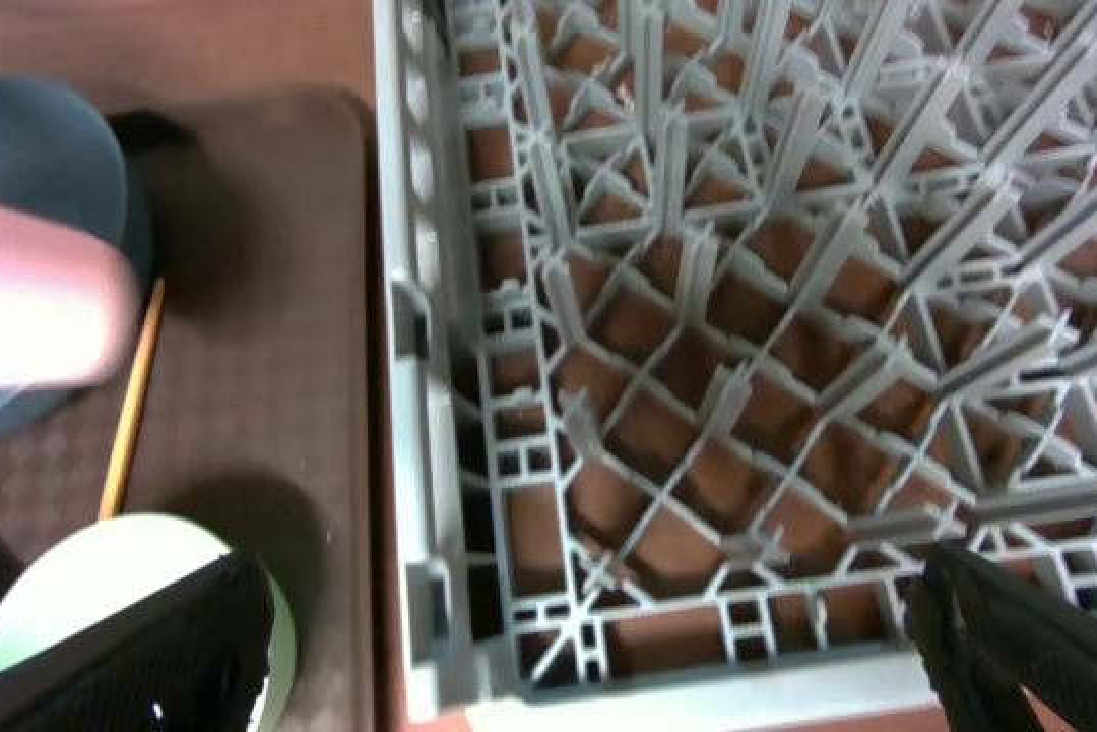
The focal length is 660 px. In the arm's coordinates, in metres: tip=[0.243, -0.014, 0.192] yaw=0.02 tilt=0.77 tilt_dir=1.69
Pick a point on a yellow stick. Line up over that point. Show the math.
Yellow stick: at (137, 383)
Spot straight below the gripper: (625, 600)
Offset right in the image ~ -0.245 m
Offset up in the image ~ 0.102 m
Image right, in the arm's axes = (cos(yaw), sin(yaw)) = (cos(0.02), sin(0.02)) = (1.000, 0.020)
Image up, in the arm's axes = (-sin(yaw), cos(yaw)) = (-0.020, 1.000)
Move = offset right * image right + offset up * image up = -0.245 * (1.000, 0.020) + 0.102 * (-0.020, 1.000) = (-0.247, 0.097) m
New position = tip + move = (0.243, -0.014) + (-0.247, 0.097) = (-0.004, 0.083) m
Distance to move = sqrt((-0.247)**2 + 0.097**2) = 0.265 m
Lined up already (within 0.02 m)? 0.265 >= 0.02, so no
